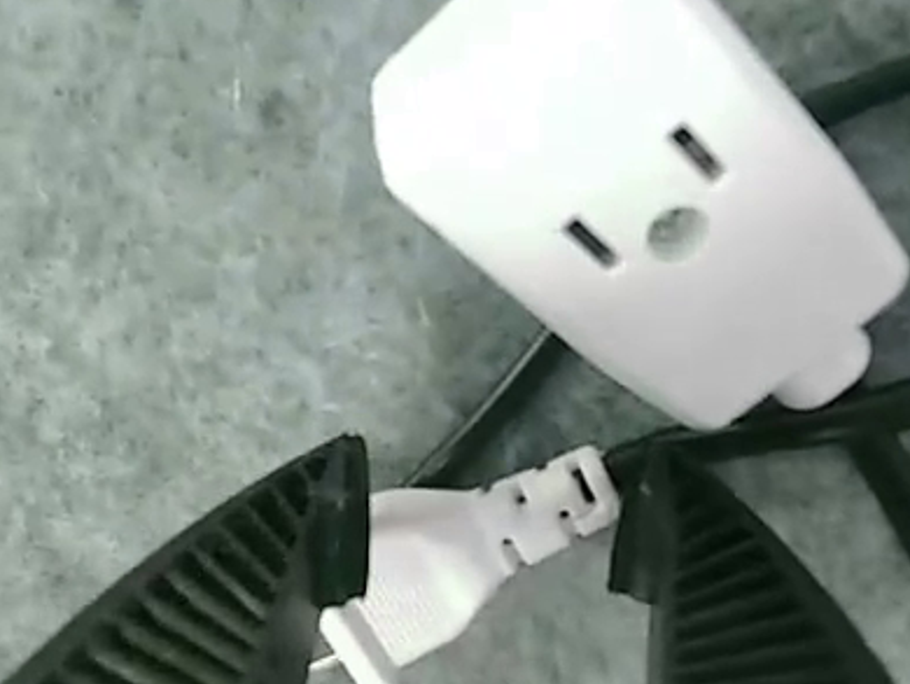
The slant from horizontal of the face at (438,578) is 13°.
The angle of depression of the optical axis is 72°.
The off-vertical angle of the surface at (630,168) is 67°.
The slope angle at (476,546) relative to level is 34°.
